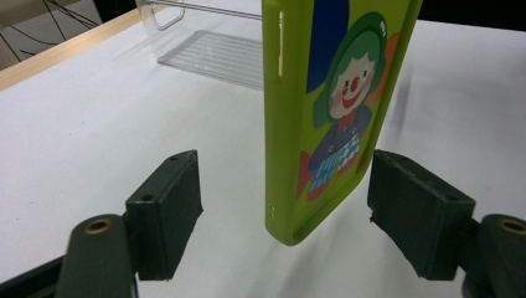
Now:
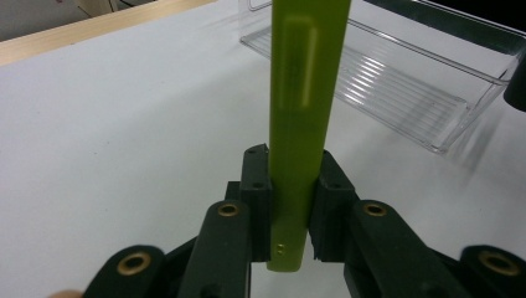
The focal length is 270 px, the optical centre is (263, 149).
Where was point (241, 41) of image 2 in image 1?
[159, 62]
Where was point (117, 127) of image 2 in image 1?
[40, 181]
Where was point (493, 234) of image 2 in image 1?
hidden
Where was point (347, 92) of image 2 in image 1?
hidden
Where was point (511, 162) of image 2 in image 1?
[428, 108]
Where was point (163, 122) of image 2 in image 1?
[91, 162]
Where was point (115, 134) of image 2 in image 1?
[40, 189]
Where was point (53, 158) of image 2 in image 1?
out of view
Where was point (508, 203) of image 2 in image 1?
[433, 144]
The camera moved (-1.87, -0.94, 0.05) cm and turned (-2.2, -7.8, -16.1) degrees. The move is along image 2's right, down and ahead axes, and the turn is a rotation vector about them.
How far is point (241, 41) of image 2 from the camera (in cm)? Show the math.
Match in image 1: (159, 62)
Lens distortion: small
With the camera's turn undone = (159, 62) rotated by (2.2, 7.8, 16.1) degrees = (226, 34)
Parallax in x = 226 − 241 = -15 px
Pixels from centre = 226 − 263 = -37 px
Depth = (focal length × move right − pixels from centre × move ahead) / parallax = (270 × (-1.87) − (-37) × 0.05) / (-15) = (-504.9 − (-1.85)) / (-15) = -503.05 / (-15) = 33.5 cm
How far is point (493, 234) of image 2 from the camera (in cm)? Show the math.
Match in image 1: hidden, so can't triangulate
Depth by eye ≈ 19.1 cm
